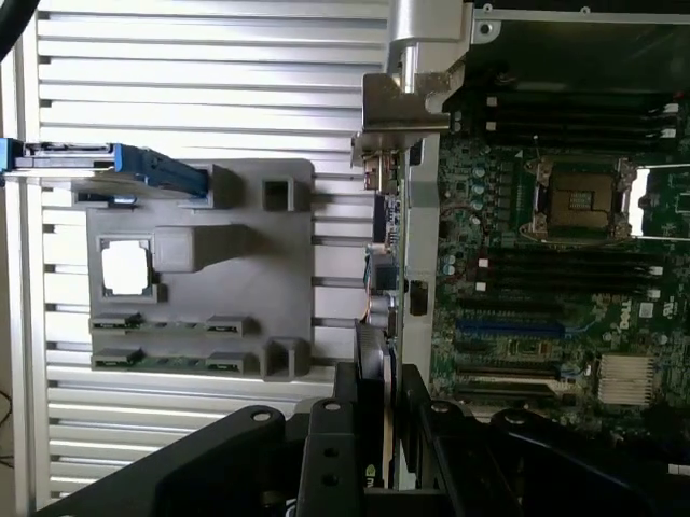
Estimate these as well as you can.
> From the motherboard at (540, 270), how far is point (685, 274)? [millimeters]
127 mm
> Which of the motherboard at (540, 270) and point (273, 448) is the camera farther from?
The motherboard at (540, 270) is the more distant one.
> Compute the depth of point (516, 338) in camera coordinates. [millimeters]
About 385 mm.
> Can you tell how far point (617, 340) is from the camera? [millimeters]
Maybe 379 mm.
